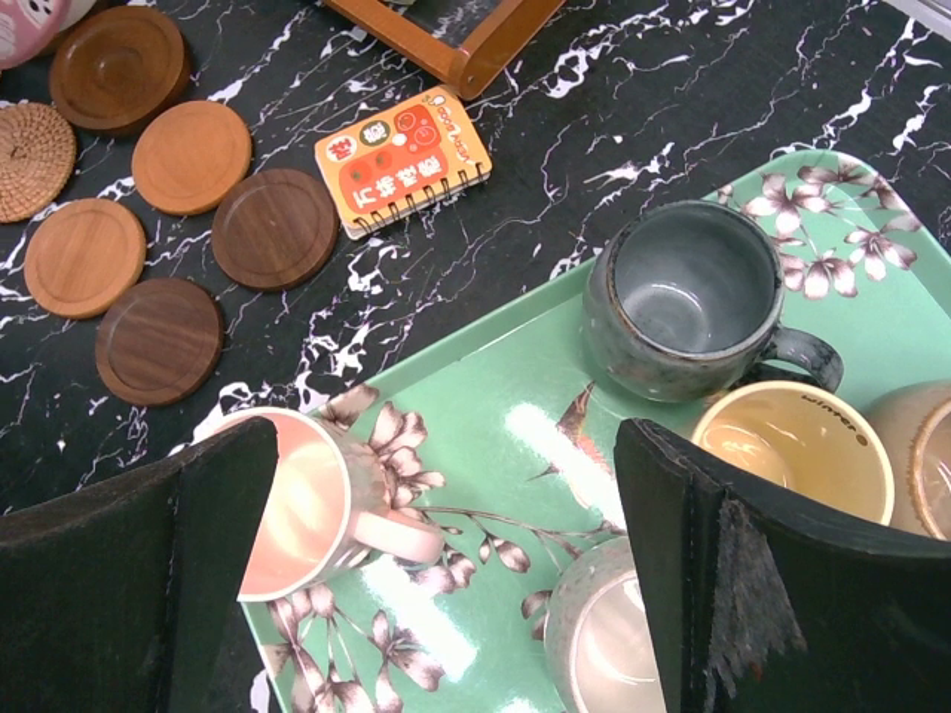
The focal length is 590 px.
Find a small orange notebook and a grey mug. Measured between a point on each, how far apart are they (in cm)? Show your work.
Small orange notebook: pixel (418, 152), depth: about 39.0 cm
Grey mug: pixel (685, 285), depth: about 34.8 cm
Gap in the image plane: about 18.9 cm
Depth gap = 39.0 - 34.8 = 4.2 cm
Distance = sqrt(gap in the image plane^2 + depth gap^2) = sqrt(18.9^2 + 4.2^2) = 19.4 cm
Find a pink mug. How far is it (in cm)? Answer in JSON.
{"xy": [329, 511], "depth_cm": 34.8}
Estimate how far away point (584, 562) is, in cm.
28.2
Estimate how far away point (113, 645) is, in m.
0.079
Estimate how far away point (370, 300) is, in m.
0.382
